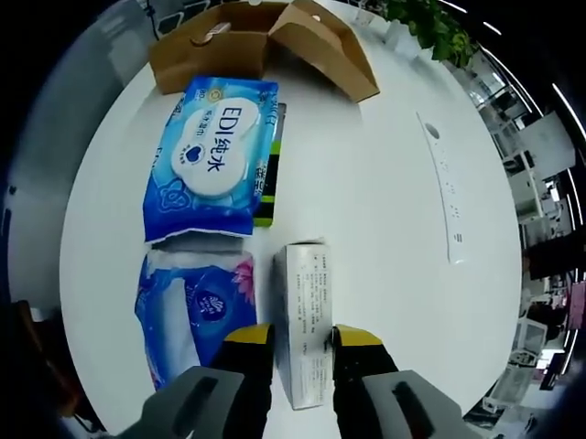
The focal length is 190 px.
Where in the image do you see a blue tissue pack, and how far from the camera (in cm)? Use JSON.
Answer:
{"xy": [189, 305], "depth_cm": 9.4}

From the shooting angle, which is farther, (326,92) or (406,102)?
(406,102)

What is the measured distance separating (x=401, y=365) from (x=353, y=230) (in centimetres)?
18.5

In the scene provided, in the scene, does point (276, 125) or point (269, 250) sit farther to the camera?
point (276, 125)

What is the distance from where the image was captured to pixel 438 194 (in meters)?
0.240

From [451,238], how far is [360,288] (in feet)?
0.608

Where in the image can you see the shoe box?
(266, 42)

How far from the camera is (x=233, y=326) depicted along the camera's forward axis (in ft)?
0.330

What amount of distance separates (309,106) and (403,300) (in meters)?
0.267

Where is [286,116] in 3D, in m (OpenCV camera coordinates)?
(-0.018, -0.142, 0.201)

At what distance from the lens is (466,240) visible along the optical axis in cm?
24.5

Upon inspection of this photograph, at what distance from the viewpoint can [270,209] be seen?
0.170 meters

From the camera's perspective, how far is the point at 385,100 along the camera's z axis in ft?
0.847

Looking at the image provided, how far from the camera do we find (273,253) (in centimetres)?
17.1

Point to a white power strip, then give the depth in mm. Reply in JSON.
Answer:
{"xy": [447, 193], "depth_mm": 248}

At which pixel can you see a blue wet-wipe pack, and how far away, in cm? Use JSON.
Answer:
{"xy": [215, 156], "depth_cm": 14.1}

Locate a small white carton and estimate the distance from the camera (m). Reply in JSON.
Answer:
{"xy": [306, 320], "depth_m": 0.107}

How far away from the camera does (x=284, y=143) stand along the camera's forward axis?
19.4 cm

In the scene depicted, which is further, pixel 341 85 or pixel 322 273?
pixel 341 85

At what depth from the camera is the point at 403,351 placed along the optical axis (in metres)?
0.183

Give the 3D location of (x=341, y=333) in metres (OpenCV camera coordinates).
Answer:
(0.022, 0.055, 0.096)

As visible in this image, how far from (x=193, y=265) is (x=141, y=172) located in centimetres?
14.6
